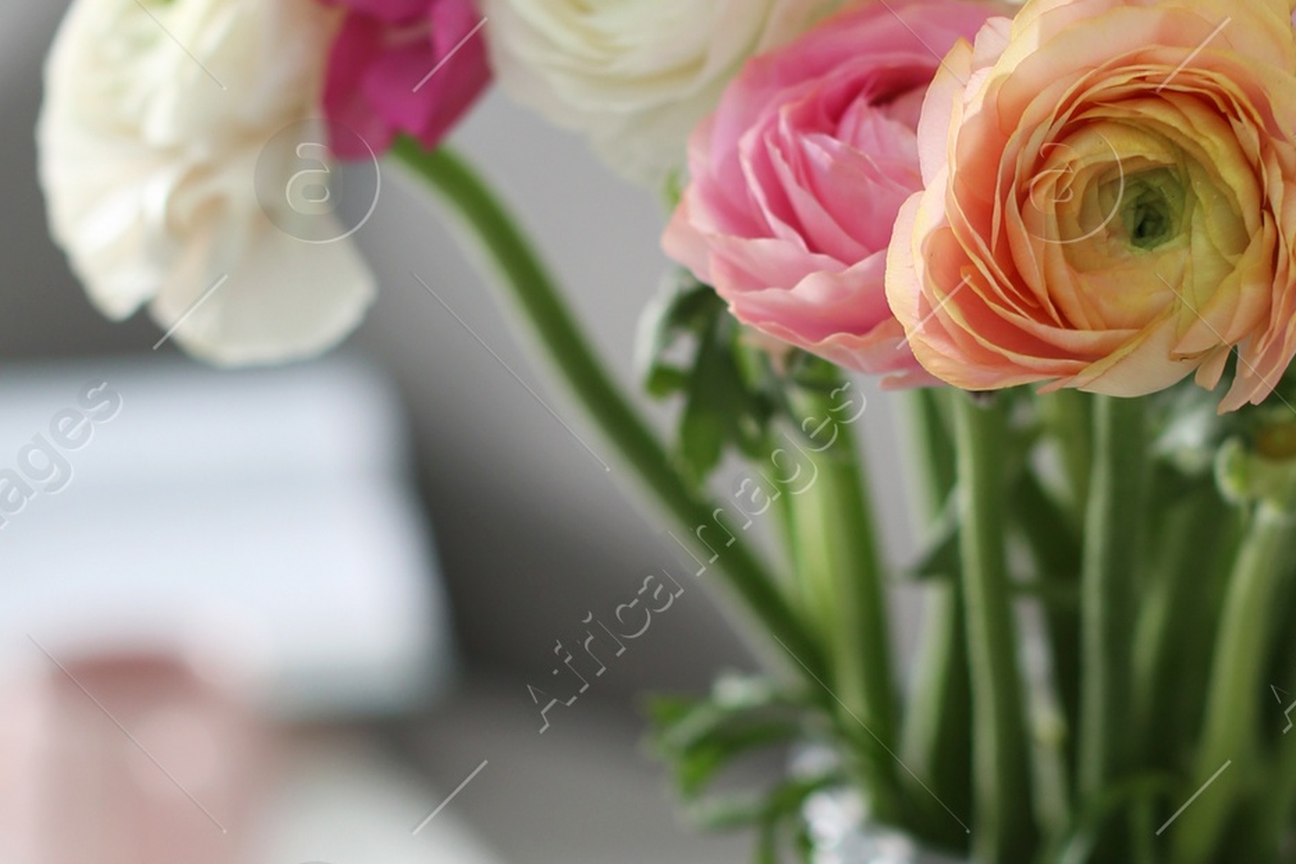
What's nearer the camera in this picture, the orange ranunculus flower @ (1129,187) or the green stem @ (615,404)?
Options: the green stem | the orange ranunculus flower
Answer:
the orange ranunculus flower
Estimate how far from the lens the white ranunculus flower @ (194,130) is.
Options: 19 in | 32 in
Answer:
32 in
